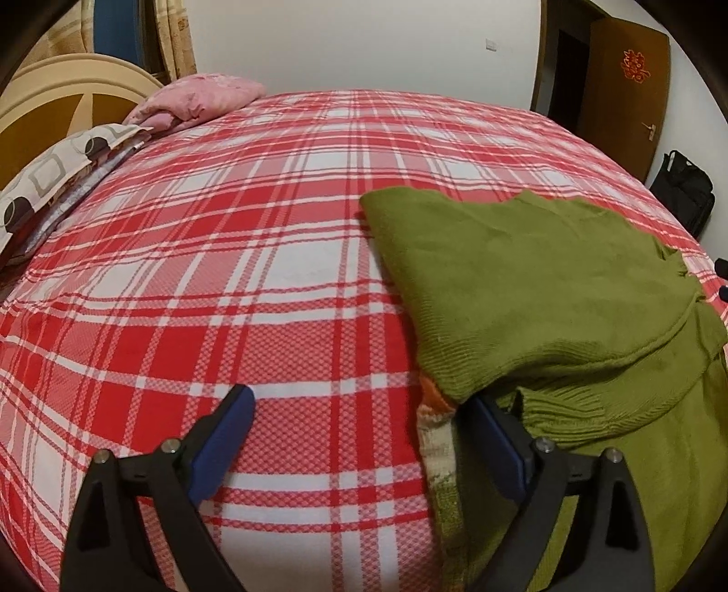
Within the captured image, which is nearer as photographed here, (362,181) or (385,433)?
(385,433)

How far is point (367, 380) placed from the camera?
119mm

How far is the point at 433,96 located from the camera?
818 millimetres

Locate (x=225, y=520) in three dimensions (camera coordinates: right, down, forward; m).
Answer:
(-0.051, 0.082, 0.077)

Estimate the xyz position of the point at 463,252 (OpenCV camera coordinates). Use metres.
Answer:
(0.063, -0.034, 0.151)

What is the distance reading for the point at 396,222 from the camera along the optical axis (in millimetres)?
166

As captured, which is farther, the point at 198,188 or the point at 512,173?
the point at 512,173

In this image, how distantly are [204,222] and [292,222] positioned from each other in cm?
8.7

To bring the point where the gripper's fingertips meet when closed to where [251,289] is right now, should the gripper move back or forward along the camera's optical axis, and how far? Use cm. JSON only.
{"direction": "forward", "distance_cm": 2.5}

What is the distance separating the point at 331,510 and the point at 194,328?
117mm

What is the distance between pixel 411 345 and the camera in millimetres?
130

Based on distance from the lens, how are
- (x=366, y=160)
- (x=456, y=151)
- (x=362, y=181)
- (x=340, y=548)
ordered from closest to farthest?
(x=340, y=548)
(x=362, y=181)
(x=366, y=160)
(x=456, y=151)

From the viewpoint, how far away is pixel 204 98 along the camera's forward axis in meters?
0.57

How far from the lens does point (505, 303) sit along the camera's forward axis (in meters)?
0.12

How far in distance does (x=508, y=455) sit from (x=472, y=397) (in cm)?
3.1

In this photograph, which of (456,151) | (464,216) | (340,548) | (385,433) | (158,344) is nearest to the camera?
(340,548)

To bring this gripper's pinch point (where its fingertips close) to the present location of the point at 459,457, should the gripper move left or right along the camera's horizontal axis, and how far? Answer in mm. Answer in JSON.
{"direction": "right", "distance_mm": 39}

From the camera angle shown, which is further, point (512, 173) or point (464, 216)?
point (512, 173)

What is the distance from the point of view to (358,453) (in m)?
0.10

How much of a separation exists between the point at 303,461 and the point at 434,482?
51mm

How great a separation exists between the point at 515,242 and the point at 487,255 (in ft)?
0.16

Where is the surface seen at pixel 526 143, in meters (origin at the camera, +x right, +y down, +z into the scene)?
(0.345, -0.337, 0.409)

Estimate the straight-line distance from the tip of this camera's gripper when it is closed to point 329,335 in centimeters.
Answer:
2.7

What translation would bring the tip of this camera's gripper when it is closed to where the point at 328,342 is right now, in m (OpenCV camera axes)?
(-0.013, -0.019, 0.002)

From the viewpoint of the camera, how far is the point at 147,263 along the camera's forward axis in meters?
0.18

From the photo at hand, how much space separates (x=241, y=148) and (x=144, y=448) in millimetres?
389

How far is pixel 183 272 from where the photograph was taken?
0.17m
